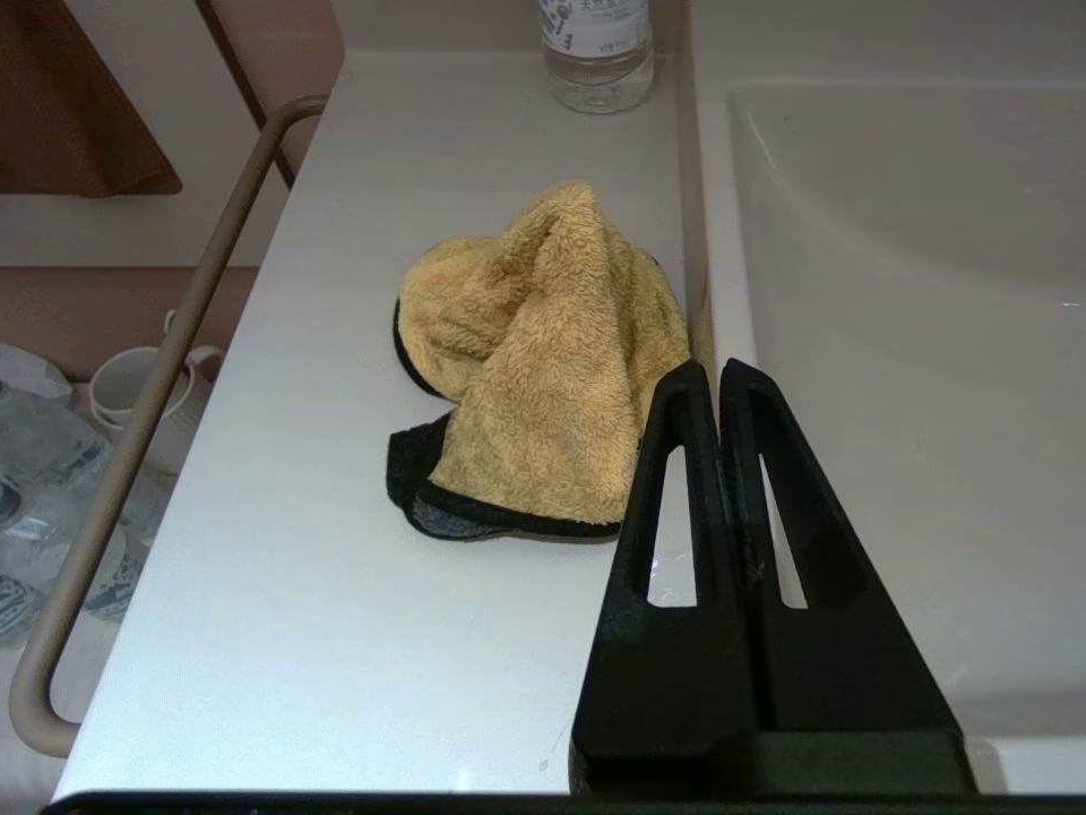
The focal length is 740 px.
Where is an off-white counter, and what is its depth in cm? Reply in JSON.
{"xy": [298, 590], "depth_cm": 28.4}
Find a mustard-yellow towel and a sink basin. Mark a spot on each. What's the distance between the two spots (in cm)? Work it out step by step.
Mustard-yellow towel: at (541, 363), depth: about 26.9 cm
Sink basin: at (999, 284), depth: about 45.6 cm
Gap in the image plane: about 26.4 cm
Depth gap = 45.6 - 26.9 = 18.7 cm
Straight-line distance = sqrt(gap in the image plane^2 + depth gap^2) = sqrt(26.4^2 + 18.7^2) = 32.4 cm
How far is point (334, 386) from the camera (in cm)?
34.2
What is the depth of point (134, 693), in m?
0.26
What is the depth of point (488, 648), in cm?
27.2
